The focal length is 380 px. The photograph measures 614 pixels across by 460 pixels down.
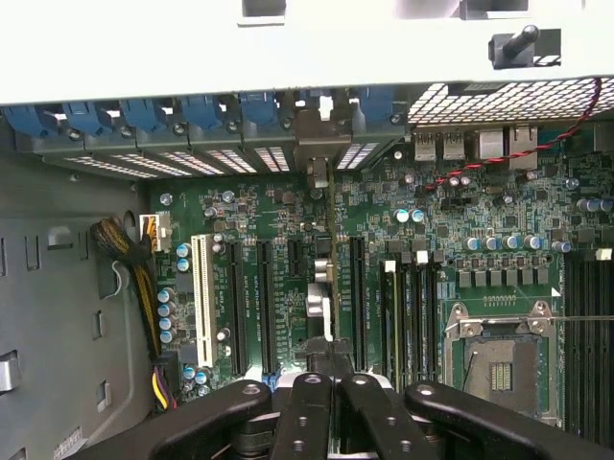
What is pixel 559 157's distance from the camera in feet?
0.815

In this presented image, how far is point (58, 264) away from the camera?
16.8cm

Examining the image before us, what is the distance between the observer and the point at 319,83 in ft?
0.331

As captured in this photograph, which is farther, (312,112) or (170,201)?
(170,201)

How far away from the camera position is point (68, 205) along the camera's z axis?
176 millimetres

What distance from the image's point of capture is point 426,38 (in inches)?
3.95

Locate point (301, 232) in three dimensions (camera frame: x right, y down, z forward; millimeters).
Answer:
(-3, -2, 252)

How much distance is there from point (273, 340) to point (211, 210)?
0.096 m

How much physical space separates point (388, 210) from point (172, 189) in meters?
0.145

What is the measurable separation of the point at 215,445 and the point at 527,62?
128 millimetres

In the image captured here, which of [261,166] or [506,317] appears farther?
[506,317]

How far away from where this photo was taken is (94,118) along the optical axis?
131mm

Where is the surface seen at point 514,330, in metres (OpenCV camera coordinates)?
(0.140, 0.064, 0.252)

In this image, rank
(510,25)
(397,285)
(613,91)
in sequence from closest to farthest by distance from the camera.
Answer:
1. (510,25)
2. (613,91)
3. (397,285)

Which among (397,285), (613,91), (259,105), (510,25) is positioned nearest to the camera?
(510,25)

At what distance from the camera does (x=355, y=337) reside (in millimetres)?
252

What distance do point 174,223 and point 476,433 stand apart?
0.216m

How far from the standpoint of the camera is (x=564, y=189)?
250mm

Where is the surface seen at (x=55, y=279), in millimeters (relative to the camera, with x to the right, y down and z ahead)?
(-111, 20, 165)

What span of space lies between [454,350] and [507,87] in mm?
170

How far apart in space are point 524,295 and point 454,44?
20.8 cm

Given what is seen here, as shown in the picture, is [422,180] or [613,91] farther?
[422,180]

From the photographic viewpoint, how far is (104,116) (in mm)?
134
